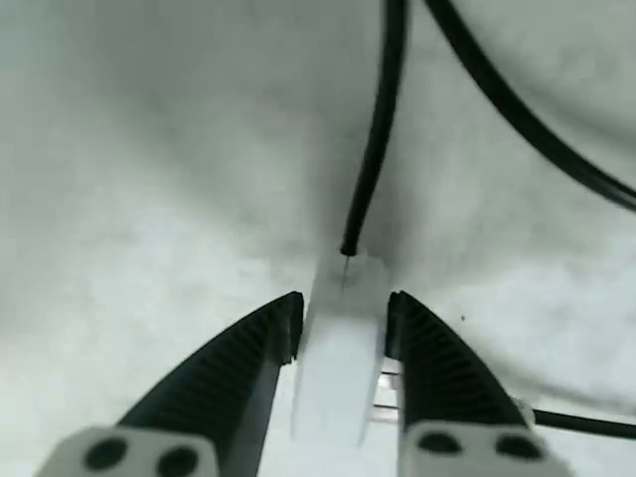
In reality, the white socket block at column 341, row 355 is 23 mm wide.
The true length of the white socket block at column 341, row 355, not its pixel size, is 56 mm.
